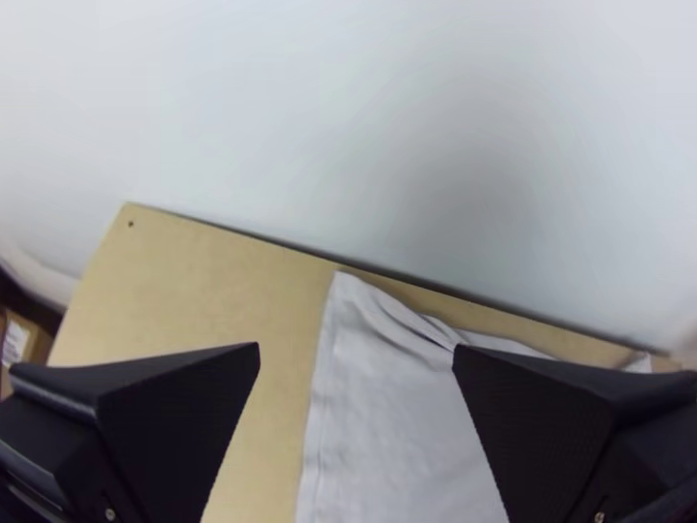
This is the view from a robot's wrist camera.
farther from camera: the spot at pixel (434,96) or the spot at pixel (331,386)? The spot at pixel (331,386)
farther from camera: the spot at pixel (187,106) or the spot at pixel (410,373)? The spot at pixel (410,373)
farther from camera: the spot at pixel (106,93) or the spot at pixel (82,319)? The spot at pixel (82,319)
